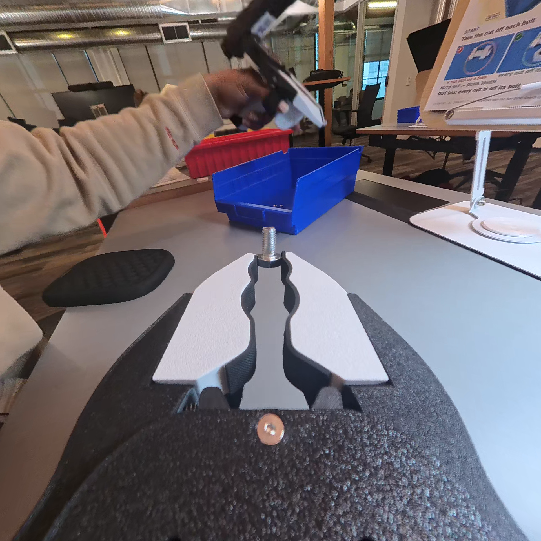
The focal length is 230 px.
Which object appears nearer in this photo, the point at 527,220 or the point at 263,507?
the point at 263,507

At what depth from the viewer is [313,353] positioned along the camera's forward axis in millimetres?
71

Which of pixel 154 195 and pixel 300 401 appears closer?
pixel 300 401

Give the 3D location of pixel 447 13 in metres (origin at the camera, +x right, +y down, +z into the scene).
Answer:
(2.828, -4.117, 3.630)

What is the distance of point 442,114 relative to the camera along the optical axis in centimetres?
33.1

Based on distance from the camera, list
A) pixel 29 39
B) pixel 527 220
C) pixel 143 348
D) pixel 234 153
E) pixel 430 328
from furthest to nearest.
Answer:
pixel 29 39 → pixel 234 153 → pixel 527 220 → pixel 430 328 → pixel 143 348

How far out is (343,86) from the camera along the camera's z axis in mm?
4831

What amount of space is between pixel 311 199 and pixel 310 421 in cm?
40.0

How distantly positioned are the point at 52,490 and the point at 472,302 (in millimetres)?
325

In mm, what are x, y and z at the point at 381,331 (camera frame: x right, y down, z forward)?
(38, 21, 78)

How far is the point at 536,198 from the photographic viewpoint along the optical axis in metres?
1.398

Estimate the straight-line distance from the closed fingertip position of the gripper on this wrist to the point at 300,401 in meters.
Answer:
0.122

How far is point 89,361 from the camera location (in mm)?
243

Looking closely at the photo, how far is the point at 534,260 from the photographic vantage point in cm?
27.9

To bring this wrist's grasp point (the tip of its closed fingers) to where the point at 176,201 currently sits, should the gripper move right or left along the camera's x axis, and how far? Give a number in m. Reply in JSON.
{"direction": "left", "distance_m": 0.296}

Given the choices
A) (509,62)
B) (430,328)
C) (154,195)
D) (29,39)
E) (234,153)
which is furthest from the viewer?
(29,39)

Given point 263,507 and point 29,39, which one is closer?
point 263,507

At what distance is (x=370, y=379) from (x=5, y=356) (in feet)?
1.101

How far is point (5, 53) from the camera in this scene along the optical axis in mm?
4159

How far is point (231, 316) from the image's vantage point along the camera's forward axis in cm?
8.4

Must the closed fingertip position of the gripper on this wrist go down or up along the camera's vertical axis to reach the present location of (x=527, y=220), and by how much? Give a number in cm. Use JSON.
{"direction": "up", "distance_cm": 6.8}

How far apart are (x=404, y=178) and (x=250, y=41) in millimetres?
2273

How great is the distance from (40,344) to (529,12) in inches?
27.84

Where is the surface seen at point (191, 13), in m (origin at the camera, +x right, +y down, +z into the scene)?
(-1.491, -4.824, 4.268)

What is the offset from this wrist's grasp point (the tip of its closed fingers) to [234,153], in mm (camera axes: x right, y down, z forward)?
(-129, -412, 670)

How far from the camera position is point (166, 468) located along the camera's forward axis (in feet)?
0.144

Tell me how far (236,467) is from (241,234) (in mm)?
425
